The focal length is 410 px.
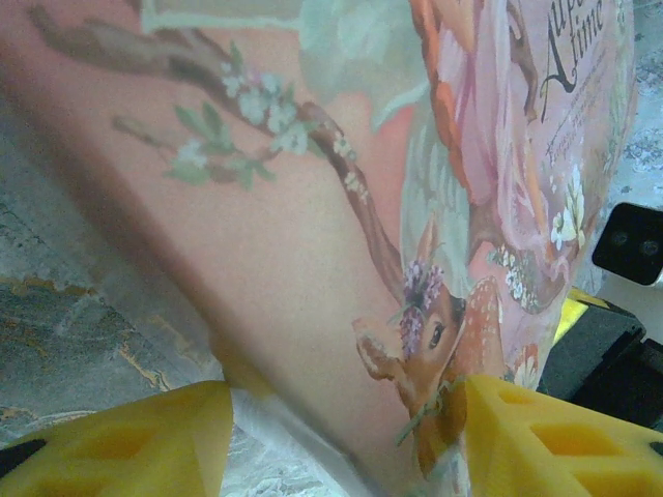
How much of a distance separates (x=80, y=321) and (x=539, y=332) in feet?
0.445

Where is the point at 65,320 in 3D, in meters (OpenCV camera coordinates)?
(-0.073, 0.019, 0.108)

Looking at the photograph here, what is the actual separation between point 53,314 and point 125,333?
2.0cm

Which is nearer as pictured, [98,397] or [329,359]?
[329,359]

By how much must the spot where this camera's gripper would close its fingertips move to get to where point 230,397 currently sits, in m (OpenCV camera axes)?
(-0.026, -0.001, 0.000)

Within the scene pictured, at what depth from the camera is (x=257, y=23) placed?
0.048 m

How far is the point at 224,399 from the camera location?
90 millimetres

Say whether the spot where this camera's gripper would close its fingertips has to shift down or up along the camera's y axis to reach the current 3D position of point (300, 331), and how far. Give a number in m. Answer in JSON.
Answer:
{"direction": "up", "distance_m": 0.023}

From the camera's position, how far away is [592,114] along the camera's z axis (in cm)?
15.0

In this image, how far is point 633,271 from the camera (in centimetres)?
22.5

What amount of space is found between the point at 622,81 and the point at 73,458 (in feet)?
0.729

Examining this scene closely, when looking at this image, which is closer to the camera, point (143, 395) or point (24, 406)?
point (24, 406)

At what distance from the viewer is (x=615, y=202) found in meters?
0.641

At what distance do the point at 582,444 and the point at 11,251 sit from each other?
12.9 cm

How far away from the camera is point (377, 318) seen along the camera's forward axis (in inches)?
2.68

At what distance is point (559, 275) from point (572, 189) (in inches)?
1.22

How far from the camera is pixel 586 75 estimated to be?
0.142m

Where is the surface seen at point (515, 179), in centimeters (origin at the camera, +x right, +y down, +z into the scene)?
(4.7, -1.8, 10.5)

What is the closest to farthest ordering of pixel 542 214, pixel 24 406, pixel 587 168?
pixel 24 406, pixel 542 214, pixel 587 168

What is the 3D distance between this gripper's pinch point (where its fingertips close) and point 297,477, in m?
0.105

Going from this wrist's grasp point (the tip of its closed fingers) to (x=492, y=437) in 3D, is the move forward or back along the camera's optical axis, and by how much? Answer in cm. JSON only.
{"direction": "back", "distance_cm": 2.1}

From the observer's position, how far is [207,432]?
7.9 cm

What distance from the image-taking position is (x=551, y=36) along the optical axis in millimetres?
115

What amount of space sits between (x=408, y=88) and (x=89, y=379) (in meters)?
0.113

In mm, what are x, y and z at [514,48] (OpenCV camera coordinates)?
(43, -48, 97)

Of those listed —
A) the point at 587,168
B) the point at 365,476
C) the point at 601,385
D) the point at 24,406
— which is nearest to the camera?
the point at 365,476

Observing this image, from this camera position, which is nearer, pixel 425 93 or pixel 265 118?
pixel 265 118
